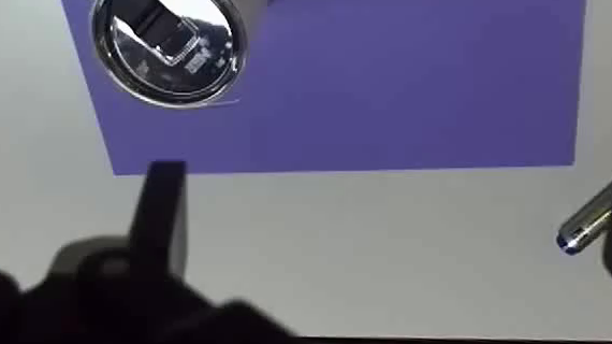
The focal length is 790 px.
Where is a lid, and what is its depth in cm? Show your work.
Pixel: (166, 29)
Edges: (93, 36), (241, 36)
Span in pixels = 241 - 93 = 148 px
Real span: about 8.2 cm
Depth = focal length * real span / span in pixels = 790 * 8.2 / 148 = 43.8 cm
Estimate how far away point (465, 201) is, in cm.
56.8
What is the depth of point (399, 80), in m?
0.523
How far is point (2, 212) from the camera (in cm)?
65.3
